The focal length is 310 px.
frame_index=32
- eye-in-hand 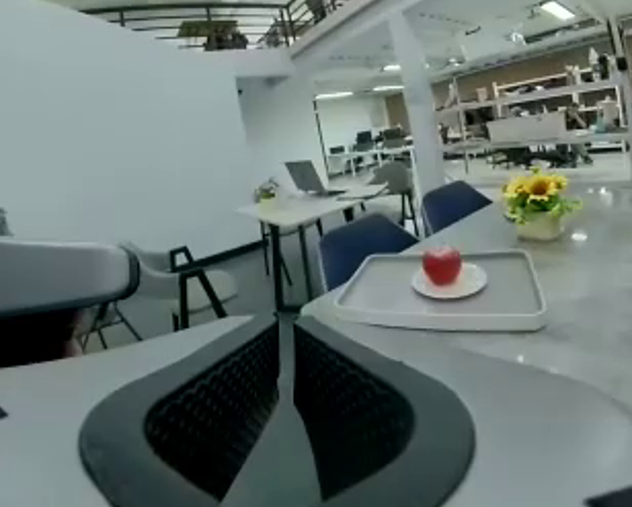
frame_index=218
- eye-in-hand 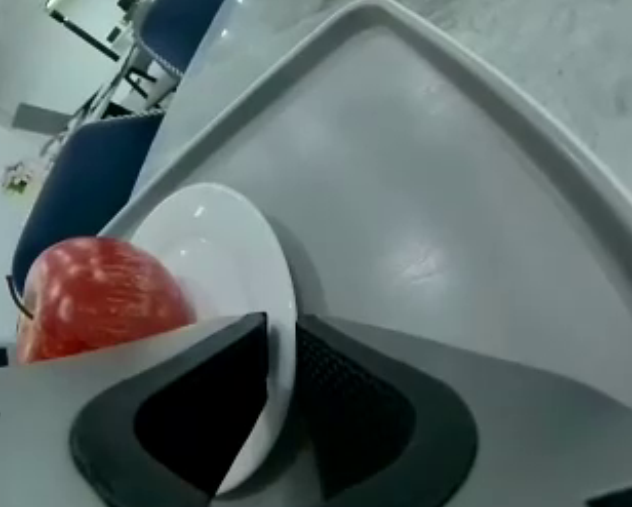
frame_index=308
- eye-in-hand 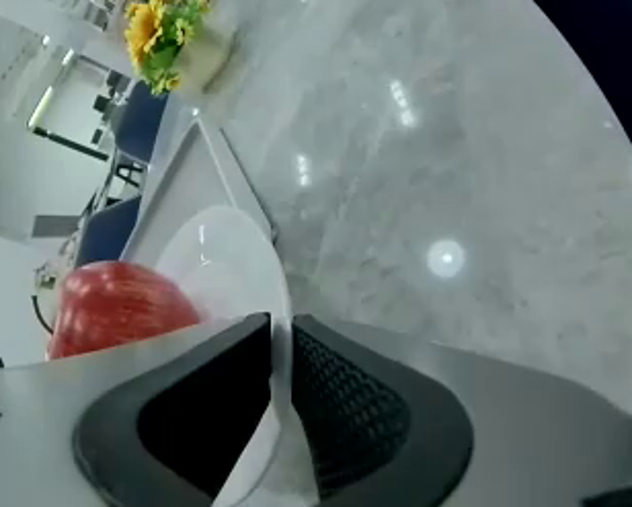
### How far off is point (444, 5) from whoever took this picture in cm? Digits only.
16

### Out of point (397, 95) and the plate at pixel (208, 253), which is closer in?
plate at pixel (208, 253)

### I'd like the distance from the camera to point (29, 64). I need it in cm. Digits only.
317

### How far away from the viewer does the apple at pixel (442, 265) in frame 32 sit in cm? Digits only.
62

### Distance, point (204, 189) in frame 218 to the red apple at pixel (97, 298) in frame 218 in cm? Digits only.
8

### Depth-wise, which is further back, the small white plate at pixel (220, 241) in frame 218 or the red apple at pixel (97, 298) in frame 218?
small white plate

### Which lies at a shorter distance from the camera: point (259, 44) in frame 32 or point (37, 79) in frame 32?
point (37, 79) in frame 32

